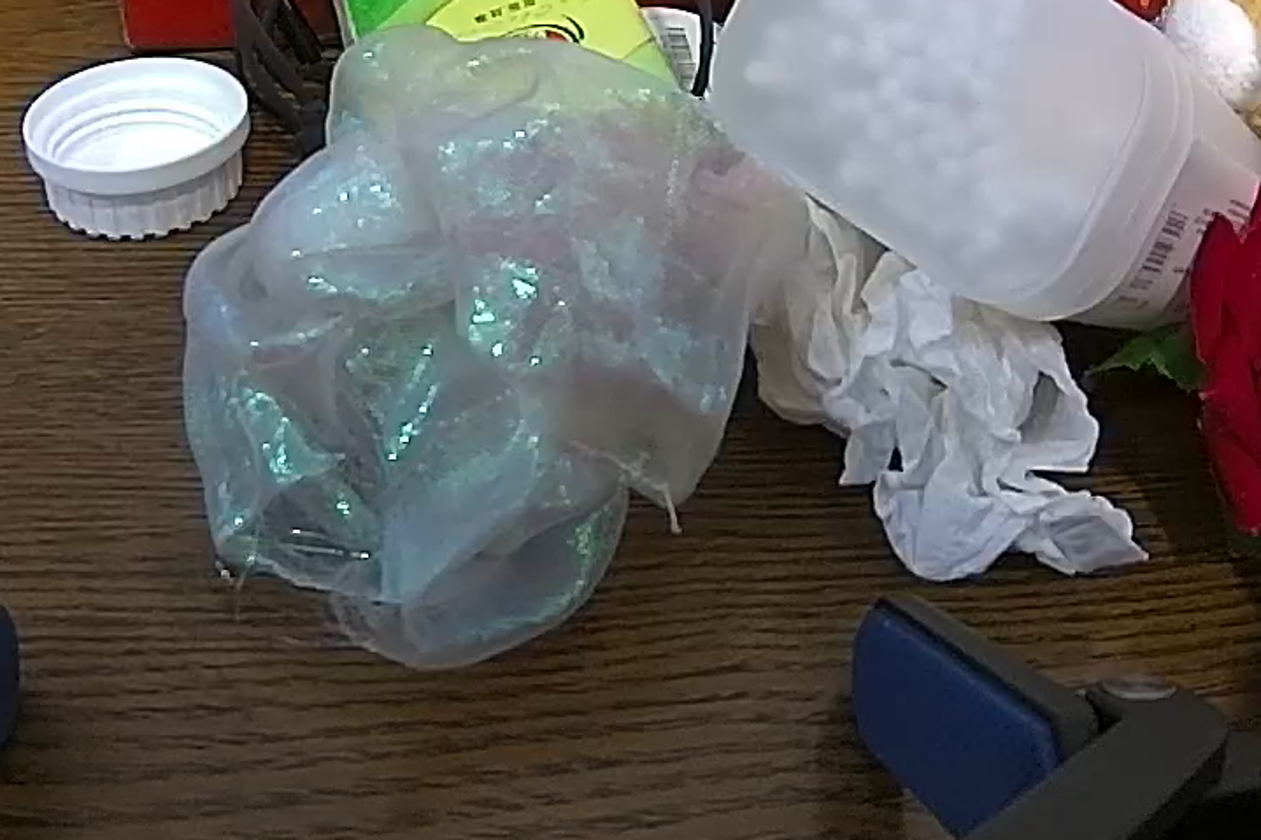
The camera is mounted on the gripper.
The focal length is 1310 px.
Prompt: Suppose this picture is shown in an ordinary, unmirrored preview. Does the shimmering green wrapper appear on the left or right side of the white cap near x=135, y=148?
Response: right

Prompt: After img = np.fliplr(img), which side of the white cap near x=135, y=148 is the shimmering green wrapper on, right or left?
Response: left

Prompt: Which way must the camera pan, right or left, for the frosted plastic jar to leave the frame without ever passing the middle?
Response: left

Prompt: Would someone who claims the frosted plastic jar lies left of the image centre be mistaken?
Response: yes

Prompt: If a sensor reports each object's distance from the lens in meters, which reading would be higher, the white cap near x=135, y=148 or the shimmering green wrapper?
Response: the white cap

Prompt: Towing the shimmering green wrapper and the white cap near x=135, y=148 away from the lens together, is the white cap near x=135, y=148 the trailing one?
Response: no

